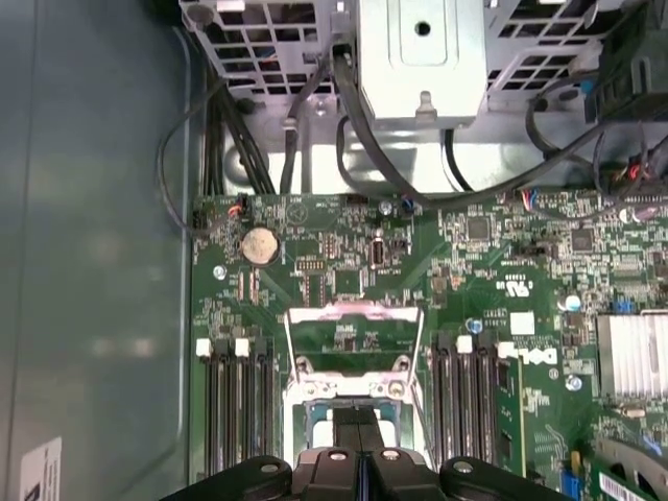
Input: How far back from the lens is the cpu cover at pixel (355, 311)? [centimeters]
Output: About 23.0 cm
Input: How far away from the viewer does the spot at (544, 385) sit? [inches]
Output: About 8.8 in
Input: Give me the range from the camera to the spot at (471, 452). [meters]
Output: About 0.219 m
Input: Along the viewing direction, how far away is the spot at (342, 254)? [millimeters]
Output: About 234 mm
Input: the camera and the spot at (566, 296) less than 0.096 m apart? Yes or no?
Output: No
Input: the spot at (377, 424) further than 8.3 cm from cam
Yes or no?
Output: Yes
